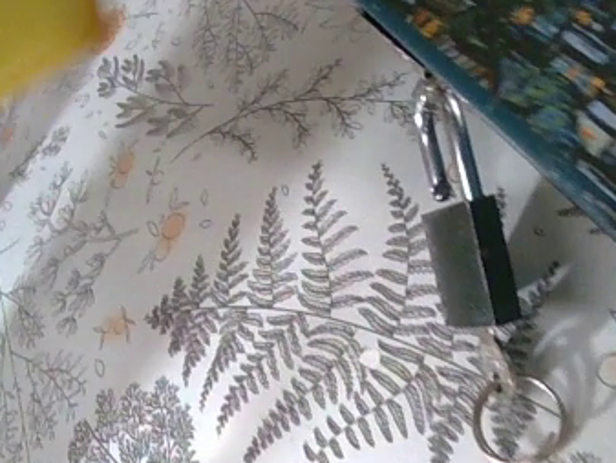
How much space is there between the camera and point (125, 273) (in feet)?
0.960

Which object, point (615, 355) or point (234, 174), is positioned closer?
point (615, 355)

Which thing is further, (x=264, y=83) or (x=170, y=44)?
(x=170, y=44)

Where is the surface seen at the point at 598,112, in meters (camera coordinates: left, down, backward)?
(-0.039, -0.016, -0.092)

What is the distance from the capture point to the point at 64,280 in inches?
12.67

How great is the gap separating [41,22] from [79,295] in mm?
219

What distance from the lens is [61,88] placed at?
403 millimetres

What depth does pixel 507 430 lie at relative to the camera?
162 millimetres

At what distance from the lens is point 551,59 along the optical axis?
0.101 meters

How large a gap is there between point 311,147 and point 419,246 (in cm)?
6.4

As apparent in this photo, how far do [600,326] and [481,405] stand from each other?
0.112ft

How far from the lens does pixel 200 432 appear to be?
0.230 meters

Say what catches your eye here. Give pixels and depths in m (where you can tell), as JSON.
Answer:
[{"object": "padlock", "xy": [468, 257], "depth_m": 0.152}, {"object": "key ring", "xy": [520, 418]}, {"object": "table", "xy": [236, 370], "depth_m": 0.229}]

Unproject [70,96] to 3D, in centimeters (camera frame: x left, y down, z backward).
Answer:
(12.4, -7.1, -39.0)

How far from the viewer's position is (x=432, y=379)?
0.181 meters

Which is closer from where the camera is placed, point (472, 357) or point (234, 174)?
point (472, 357)

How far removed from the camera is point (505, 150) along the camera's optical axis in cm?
19.3

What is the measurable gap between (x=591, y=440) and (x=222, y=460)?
0.115 meters
